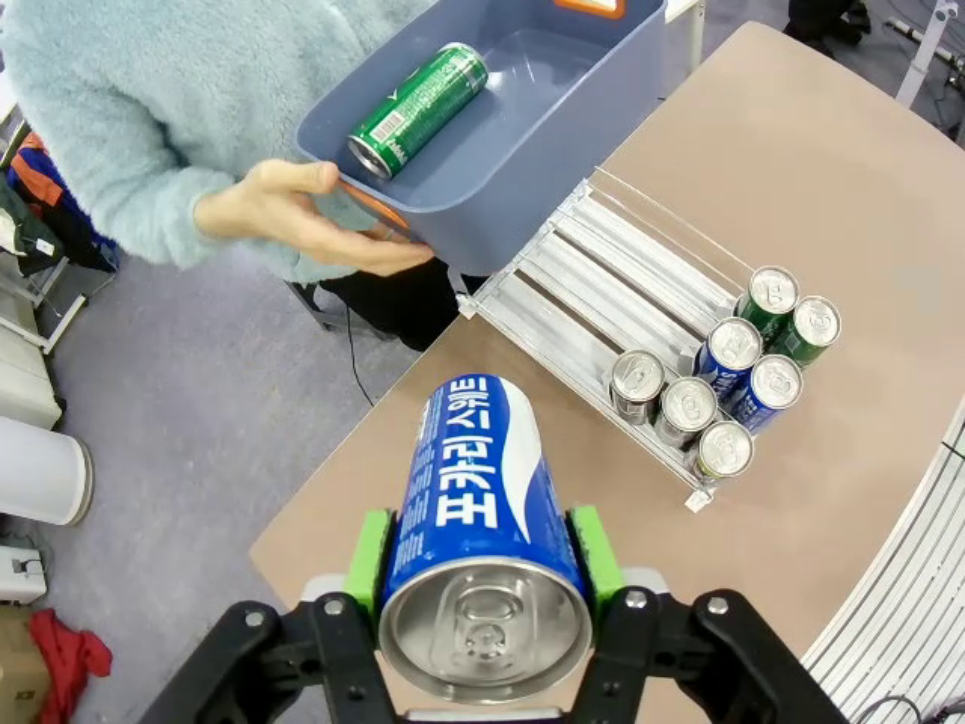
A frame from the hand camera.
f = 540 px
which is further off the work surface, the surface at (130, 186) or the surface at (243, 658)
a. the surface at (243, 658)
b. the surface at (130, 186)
a.
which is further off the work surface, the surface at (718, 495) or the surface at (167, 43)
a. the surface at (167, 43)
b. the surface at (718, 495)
a.
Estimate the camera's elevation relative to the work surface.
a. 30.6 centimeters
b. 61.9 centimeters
b.
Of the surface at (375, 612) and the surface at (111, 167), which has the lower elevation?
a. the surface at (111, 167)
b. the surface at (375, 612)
a.
